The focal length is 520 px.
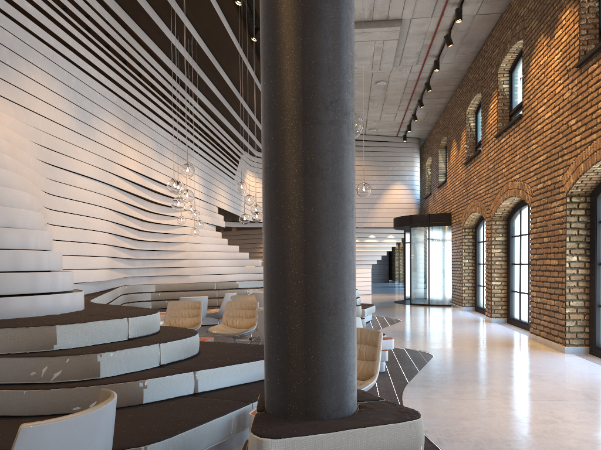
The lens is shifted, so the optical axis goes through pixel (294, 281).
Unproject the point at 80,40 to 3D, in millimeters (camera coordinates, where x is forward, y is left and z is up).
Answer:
(6939, 2867, 3226)

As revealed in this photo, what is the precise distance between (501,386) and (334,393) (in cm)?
403

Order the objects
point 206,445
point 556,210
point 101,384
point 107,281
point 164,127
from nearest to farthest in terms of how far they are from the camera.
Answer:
point 206,445, point 101,384, point 556,210, point 107,281, point 164,127

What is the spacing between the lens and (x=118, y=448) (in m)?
2.62

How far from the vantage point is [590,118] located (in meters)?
6.46

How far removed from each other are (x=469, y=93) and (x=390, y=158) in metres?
6.94

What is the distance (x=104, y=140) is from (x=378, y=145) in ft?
45.6

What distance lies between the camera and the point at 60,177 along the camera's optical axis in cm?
639

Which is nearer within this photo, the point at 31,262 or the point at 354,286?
the point at 354,286

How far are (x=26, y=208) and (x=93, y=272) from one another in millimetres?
2585

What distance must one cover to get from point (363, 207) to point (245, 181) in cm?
478

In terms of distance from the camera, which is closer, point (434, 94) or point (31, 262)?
point (31, 262)

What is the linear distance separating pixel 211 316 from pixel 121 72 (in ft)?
14.7

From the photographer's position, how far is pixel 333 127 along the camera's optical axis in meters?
1.92

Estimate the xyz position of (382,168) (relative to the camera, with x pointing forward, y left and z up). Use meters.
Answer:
(19.82, -3.39, 4.31)

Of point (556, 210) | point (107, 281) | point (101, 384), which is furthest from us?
point (107, 281)

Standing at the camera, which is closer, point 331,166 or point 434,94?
point 331,166

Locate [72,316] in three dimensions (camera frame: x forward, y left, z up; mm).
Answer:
(3969, 1703, -275)

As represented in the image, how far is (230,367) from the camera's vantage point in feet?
12.7

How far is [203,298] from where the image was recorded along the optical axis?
899 cm

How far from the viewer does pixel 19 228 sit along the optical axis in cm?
439

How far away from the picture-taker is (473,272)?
13.8 m

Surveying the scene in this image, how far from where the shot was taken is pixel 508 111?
34.4 ft
